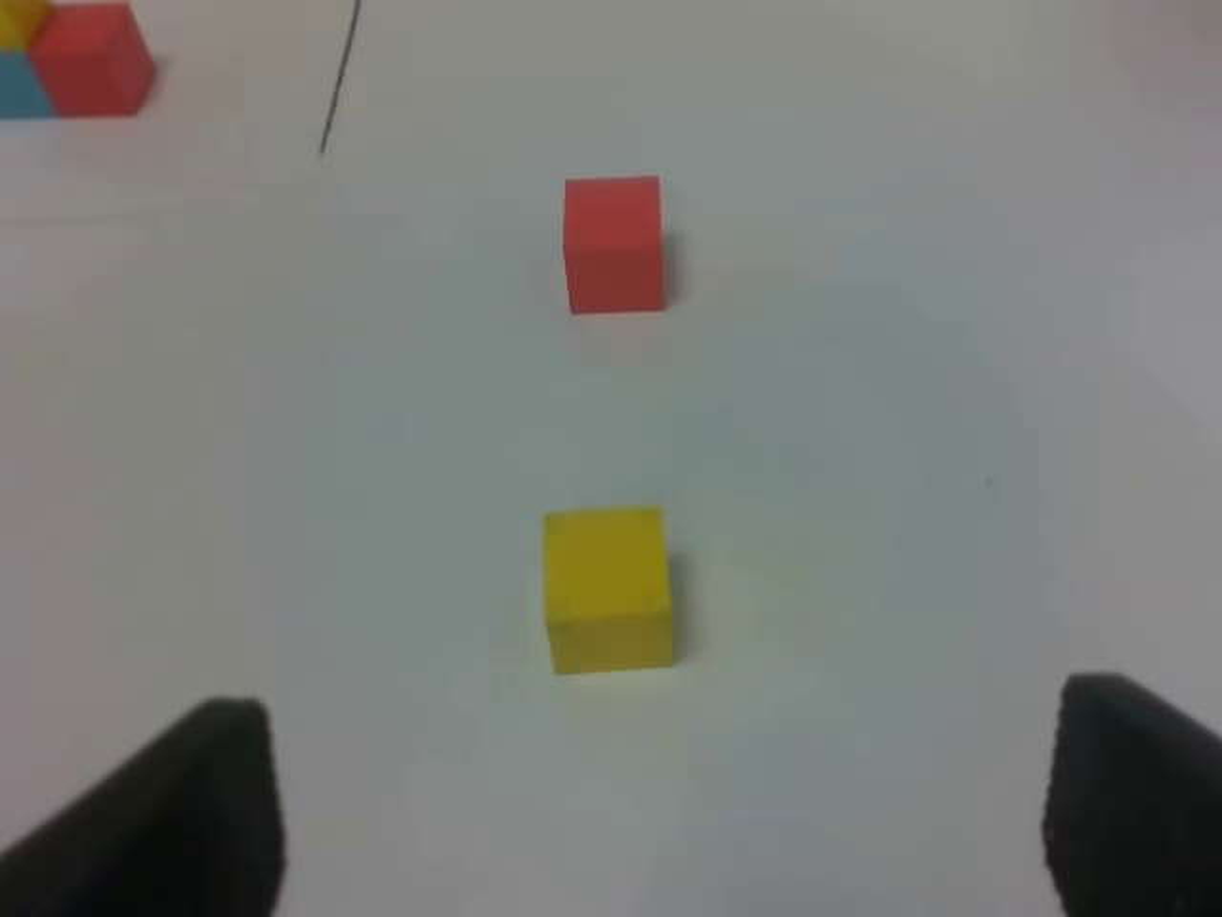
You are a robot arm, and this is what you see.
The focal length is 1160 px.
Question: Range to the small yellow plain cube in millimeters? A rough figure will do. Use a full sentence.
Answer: Along the camera's viewing axis, the small yellow plain cube is 373mm out.

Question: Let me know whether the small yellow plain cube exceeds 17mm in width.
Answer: Yes

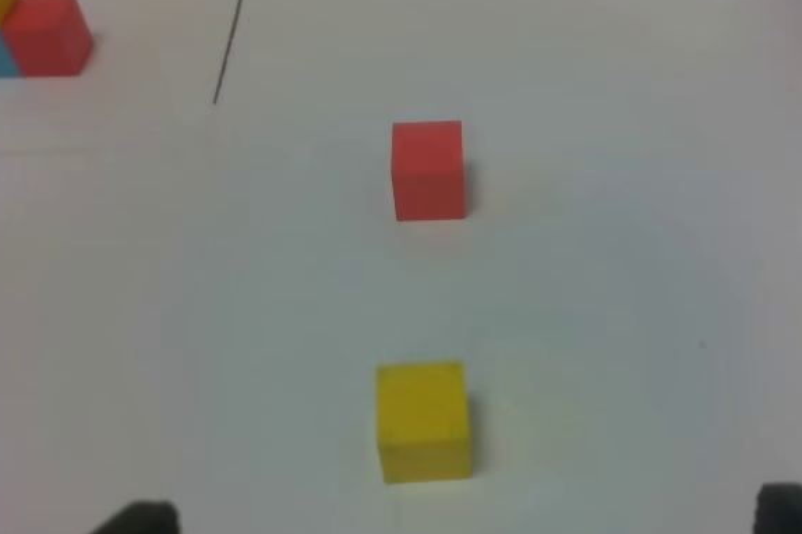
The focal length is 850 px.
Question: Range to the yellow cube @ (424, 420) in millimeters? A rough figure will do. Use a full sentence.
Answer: Along the camera's viewing axis, the yellow cube @ (424, 420) is 373mm out.

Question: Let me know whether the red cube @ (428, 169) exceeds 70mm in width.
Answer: No

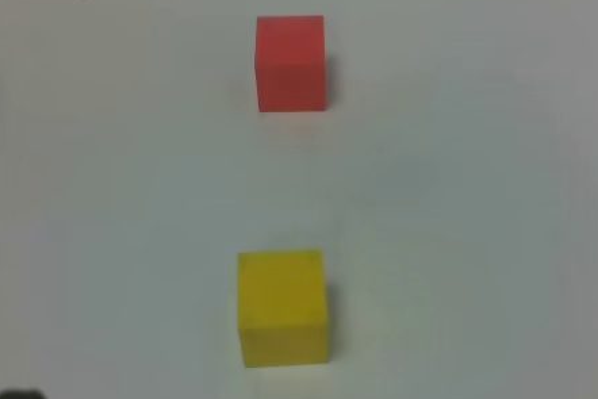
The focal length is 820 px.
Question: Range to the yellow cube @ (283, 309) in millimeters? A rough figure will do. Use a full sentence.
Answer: Along the camera's viewing axis, the yellow cube @ (283, 309) is 372mm out.

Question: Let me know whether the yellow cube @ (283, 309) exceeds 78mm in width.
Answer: No

